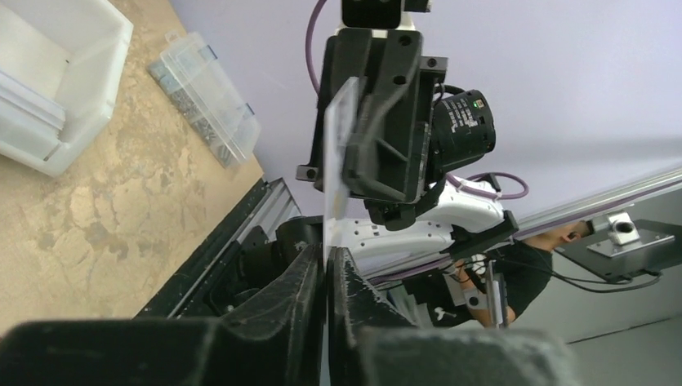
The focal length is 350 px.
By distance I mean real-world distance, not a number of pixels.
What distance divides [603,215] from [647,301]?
2233mm

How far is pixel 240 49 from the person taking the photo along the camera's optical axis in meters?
0.693

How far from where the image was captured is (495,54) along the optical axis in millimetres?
638

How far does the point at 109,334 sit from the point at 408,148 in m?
0.183

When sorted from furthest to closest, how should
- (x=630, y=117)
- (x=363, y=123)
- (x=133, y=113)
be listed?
(x=630, y=117) → (x=133, y=113) → (x=363, y=123)

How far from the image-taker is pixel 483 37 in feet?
2.061

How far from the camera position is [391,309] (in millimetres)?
81

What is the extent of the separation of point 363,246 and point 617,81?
0.583 metres

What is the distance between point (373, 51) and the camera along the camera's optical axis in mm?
215

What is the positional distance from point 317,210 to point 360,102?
64.0cm

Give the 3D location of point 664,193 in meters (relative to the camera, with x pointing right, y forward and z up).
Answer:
(0.688, 0.728, -0.002)

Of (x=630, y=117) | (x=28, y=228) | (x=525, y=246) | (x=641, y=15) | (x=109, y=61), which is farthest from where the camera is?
(x=525, y=246)

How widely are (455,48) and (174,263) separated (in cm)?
58.3

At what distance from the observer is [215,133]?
571 millimetres

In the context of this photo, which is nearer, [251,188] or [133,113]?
[133,113]

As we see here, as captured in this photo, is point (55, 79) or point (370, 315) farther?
point (55, 79)

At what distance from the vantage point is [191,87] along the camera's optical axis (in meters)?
0.536

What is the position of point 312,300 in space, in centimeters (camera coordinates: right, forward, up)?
(-0.8, 9.5, -2.9)

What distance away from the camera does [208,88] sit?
22.89 inches

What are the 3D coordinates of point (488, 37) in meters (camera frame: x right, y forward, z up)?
(0.267, 0.628, 0.280)

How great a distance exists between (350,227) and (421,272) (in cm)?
41.7

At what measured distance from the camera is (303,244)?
0.469m
